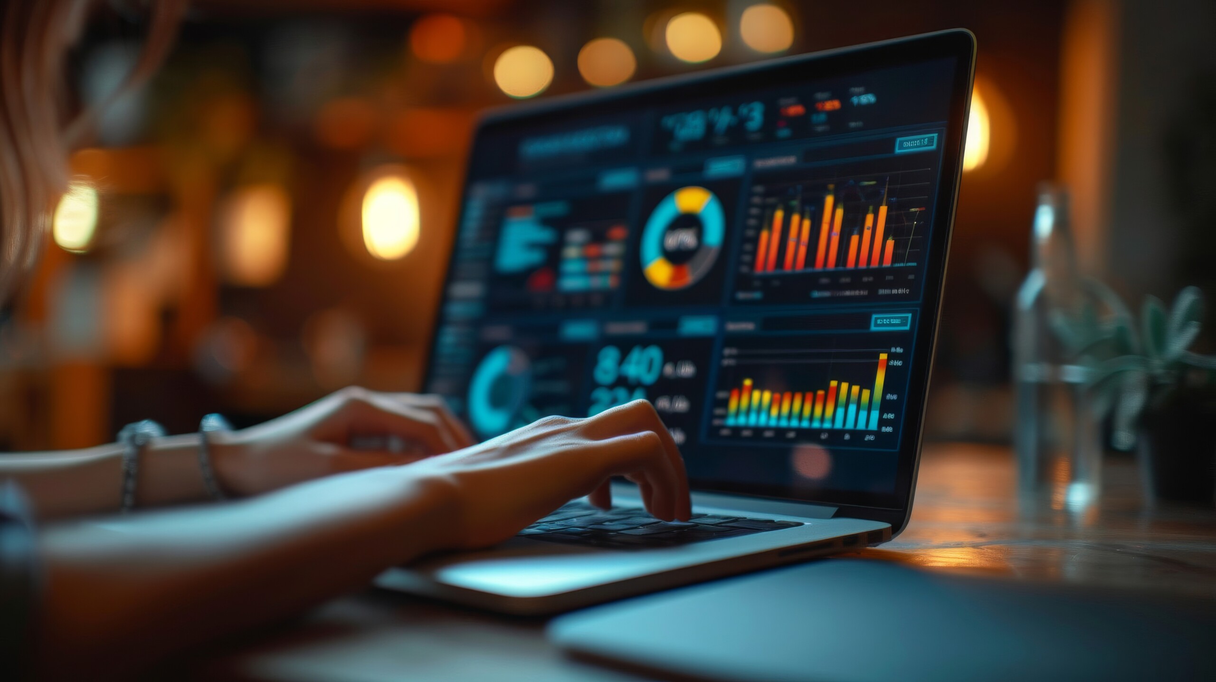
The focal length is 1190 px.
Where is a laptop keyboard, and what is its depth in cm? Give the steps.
Location: (641, 526)
Endpoints: (519, 532), (802, 524)
Apparent span = sqrt((802 - 519)^2 + (532 - 524)^2) = 283 px
True span: about 12.9 cm
Depth = focal length * true span / apparent span = 1190 * 12.9 / 283 = 54.2 cm
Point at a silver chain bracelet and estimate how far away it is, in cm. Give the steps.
Location: (207, 452)
Endpoints: (211, 415), (211, 495)
Apparent span = 495 - 415 = 80 px
True span: about 4.5 cm
Depth = focal length * true span / apparent span = 1190 * 4.5 / 80 = 66.9 cm
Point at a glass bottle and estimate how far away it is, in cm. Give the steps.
Location: (1053, 373)
Endpoints: (1046, 184), (1058, 510)
Apparent span = sqrt((1058 - 1046)^2 + (510 - 184)^2) = 326 px
True span: about 22.2 cm
Depth = focal length * true span / apparent span = 1190 * 22.2 / 326 = 81.0 cm
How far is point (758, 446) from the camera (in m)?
0.626
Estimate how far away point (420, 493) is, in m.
0.463
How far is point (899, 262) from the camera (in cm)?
59.6
